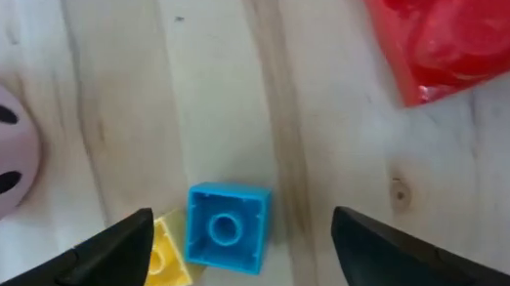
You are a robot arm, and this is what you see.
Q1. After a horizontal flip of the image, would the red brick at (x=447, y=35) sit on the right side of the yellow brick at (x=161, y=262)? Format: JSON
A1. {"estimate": "no"}

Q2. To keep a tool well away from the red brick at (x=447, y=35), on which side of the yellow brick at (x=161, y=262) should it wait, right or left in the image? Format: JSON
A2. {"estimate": "left"}

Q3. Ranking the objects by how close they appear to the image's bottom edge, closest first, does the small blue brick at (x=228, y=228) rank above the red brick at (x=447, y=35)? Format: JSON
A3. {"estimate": "yes"}

